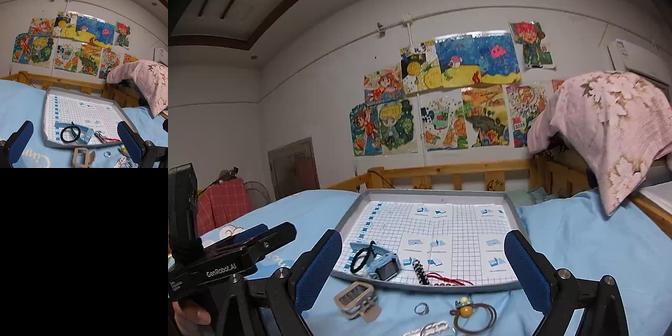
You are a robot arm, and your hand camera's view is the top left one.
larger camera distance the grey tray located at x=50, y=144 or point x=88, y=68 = point x=88, y=68
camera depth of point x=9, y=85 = 31 cm
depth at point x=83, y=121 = 33 cm
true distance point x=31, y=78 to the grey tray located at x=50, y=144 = 101 cm
